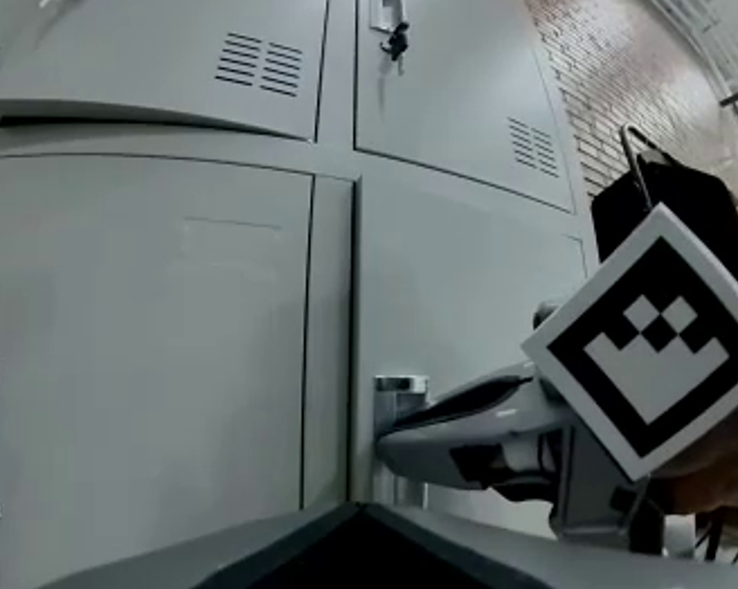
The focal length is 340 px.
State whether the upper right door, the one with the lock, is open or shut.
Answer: The upper right door is shut.
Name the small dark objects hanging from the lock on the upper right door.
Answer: They look like keys hanging from the lock.
Depth estimate for pixel (x=165, y=133), please. No need to be exact.
Answer: 22 centimeters
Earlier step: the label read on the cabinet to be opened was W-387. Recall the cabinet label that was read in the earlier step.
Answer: The cabinet label was W-387.
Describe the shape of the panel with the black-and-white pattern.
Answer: A square, tilted like a diamond
In this picture, how far from the camera is the handle at (x=397, y=390)? No need to be exact.
Answer: 23 centimeters
